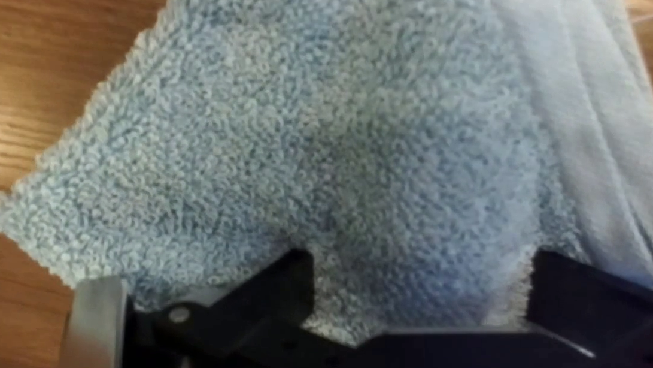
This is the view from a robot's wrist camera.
Input: What's the distance to the towel at (304, 145) from the camera position?
Output: That's 13.8cm.
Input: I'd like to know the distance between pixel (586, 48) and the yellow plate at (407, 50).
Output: There isn't a yellow plate in this view.
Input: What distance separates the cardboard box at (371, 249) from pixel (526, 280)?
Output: This photo doesn't show any cardboard box.
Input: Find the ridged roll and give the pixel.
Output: No ridged roll in view, so I can't say.
